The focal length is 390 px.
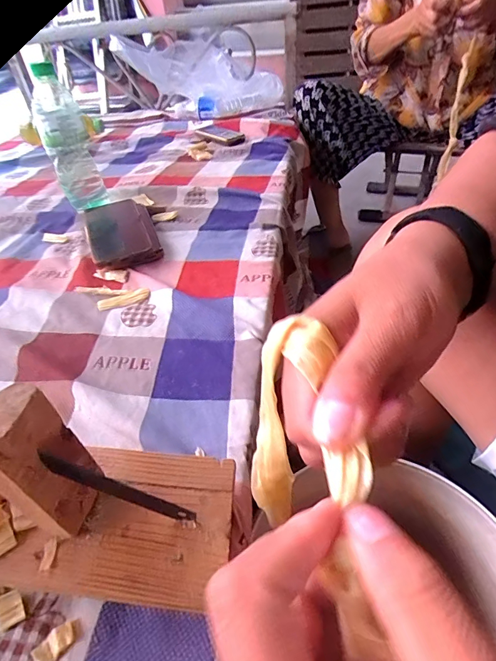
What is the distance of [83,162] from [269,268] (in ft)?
1.266

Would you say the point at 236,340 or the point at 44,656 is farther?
the point at 236,340

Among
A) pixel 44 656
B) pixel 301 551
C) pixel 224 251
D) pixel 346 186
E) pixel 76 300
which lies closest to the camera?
pixel 301 551

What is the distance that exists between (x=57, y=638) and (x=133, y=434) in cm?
13.5

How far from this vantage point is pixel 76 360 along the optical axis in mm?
400

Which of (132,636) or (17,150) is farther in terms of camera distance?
(17,150)

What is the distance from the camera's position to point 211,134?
93.1 cm

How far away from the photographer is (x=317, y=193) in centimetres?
107.4

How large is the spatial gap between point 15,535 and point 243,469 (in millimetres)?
152

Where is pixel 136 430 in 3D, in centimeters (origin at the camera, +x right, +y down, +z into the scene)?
(-9.3, 8.3, 32.6)

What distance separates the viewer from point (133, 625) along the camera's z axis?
0.232m

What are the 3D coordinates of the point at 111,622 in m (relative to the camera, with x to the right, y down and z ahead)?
(-0.082, 0.175, 0.234)

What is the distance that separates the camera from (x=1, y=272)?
0.525m

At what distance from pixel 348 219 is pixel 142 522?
1485 millimetres

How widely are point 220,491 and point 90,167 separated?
60.6 centimetres

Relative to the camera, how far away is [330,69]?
2098 mm

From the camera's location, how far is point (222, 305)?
447 mm

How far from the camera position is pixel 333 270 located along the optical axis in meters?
1.190

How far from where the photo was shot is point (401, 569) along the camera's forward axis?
104 mm

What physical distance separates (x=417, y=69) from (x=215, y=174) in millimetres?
692

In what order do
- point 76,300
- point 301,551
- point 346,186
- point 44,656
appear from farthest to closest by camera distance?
point 346,186
point 76,300
point 44,656
point 301,551

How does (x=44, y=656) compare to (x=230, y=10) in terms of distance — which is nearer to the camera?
(x=44, y=656)

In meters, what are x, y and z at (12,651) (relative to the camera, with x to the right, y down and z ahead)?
(-0.138, 0.188, 0.230)
